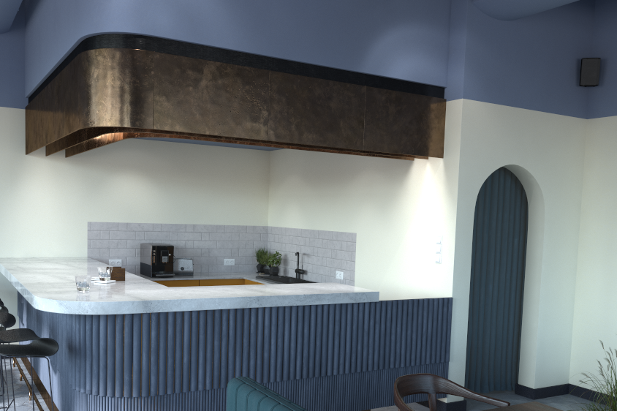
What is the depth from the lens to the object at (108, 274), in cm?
508.3
